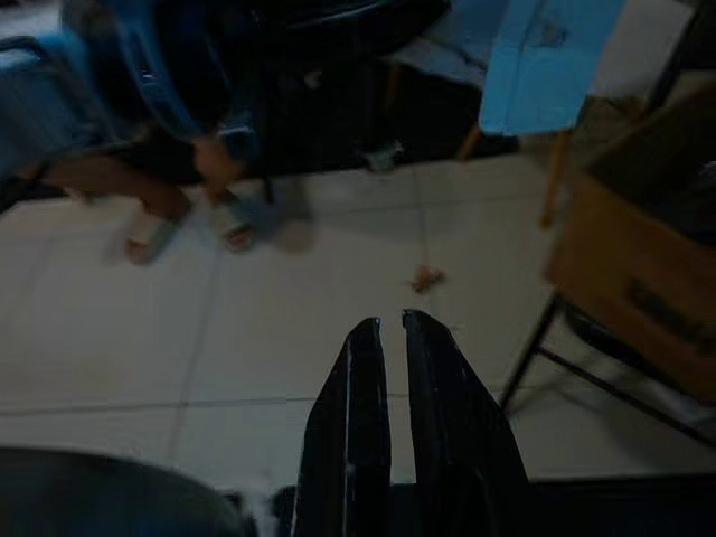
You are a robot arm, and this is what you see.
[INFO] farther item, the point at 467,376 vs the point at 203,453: point at 203,453
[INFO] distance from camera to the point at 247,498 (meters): 0.797
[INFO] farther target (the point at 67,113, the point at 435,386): point at 67,113
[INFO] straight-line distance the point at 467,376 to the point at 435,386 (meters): 0.007
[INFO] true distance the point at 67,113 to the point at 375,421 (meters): 0.192
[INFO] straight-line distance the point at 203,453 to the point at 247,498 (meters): 0.127
